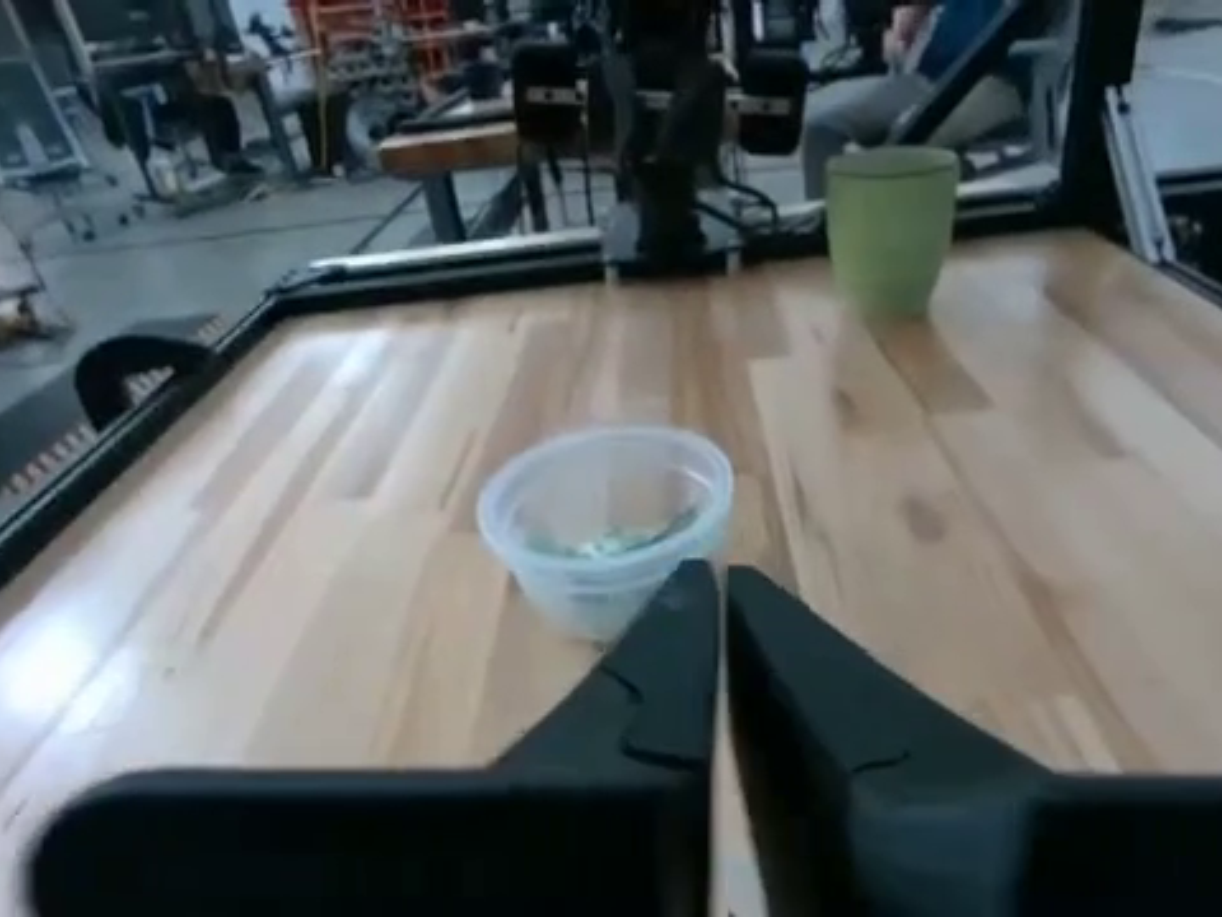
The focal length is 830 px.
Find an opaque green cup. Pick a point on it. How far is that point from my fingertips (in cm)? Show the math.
Where the fingertips would meet: pixel (729, 610), depth ≈ 11.0 cm
Opaque green cup: pixel (892, 182), depth ≈ 54.0 cm
Ahead = object depth - fingertip depth = 54.0 - 11.0 = 43.0 cm
Right of the fingertips ≈ 14.7 cm
Down from the fingertips ≈ -20.5 cm
Distance = √(ahead² + right² + down²) = √(43.0² + 14.7² + (-20.5)²) = 49.9 cm
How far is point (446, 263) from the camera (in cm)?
80.0
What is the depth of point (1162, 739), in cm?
27.1
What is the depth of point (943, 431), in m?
0.454
